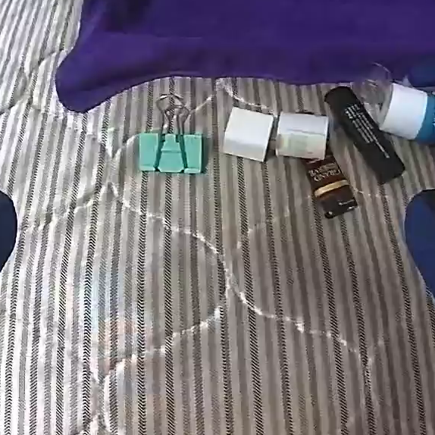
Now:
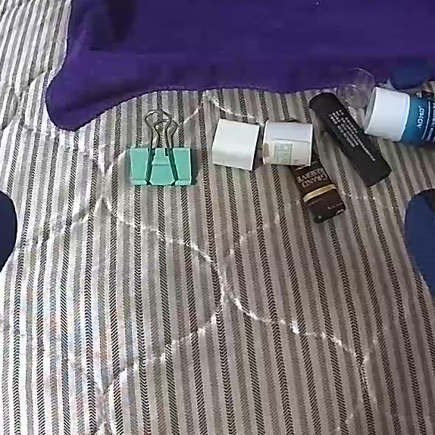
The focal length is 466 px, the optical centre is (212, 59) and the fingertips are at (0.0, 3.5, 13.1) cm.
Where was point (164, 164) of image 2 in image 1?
[174, 150]
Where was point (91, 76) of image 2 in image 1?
[103, 58]
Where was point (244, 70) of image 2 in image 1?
[259, 60]
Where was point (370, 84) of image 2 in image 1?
[387, 80]
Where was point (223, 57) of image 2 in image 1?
[238, 46]
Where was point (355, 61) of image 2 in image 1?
[372, 56]
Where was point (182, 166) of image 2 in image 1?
[192, 153]
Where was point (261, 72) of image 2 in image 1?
[277, 63]
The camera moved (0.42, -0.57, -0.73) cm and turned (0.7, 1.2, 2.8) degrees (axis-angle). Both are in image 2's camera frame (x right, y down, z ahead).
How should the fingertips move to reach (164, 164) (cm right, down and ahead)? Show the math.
Match in image 1: (174, 150)
Lens distortion: small
With the camera's turn undone = (174, 150) rotated by (-0.7, -1.2, -2.8) degrees = (169, 158)
Parallax in y = 158 − 164 = -6 px, too small to triangulate
Depth by eye ≈ 30.6 cm
Right of the camera = (x − centre x) × depth / focal length = (164 − 212) × 30.6 / 466 = -3.2 cm
Down from the camera = (y − centre y) × depth / focal length = (164 − 59) × 30.6 / 466 = 6.9 cm
From the fingertips = (right, down, depth) − fingertips = (-3.2, 6.9, 30.6) − (0.0, 3.5, 13.1) = (-3.2, 3.4, 17.5) cm
If I closed now, would that point be between the fingertips? no
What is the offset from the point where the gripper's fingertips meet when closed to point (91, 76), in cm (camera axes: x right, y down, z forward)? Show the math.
Match in image 1: (103, 58)
Lens distortion: small
With the camera's turn undone = (103, 58) rotated by (-0.7, -1.2, -2.8) degrees = (93, 69)
Parallax in y = 69 − 76 = -7 px, too small to triangulate
Depth by eye ≈ 33.2 cm
Right of the camera ≈ -8.8 cm
Down from the camera ≈ 1.2 cm
From the fingertips = (right, down, depth) − fingertips = (-8.8, 1.2, 33.2) − (0.0, 3.5, 13.1) = (-8.8, -2.3, 20.1) cm
If I closed now, would that point be between the fingertips? no
